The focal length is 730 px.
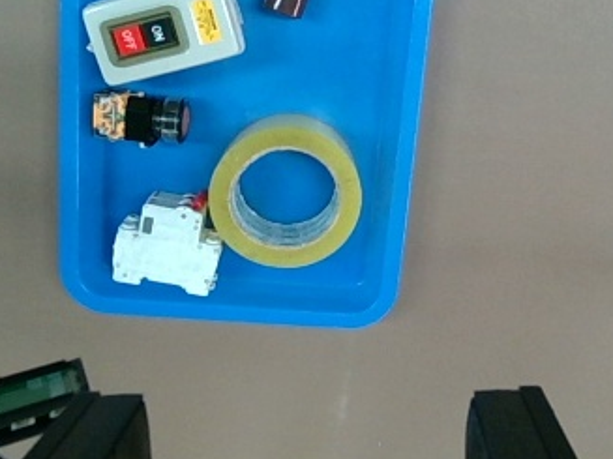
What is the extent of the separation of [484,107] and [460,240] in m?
0.114

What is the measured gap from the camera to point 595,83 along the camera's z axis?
558mm

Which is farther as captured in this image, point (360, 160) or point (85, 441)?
point (360, 160)

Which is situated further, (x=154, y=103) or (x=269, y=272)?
(x=269, y=272)

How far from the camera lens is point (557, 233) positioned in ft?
1.978

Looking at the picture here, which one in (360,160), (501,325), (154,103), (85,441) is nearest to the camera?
(85,441)

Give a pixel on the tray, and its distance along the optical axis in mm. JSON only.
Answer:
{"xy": [387, 74], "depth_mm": 554}

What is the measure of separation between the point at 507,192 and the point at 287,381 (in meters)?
0.250

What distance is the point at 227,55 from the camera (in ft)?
1.648

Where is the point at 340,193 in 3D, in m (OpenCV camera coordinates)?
(0.026, -0.027, 0.540)

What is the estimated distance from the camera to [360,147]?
577 mm

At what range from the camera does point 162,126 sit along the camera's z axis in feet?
1.772

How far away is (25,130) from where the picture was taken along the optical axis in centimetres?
57.3

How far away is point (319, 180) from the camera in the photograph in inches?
23.14

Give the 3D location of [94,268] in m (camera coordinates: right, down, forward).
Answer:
(-0.166, 0.030, 0.590)

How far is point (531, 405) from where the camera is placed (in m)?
0.146

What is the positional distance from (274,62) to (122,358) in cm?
28.6

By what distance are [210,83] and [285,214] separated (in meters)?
0.122
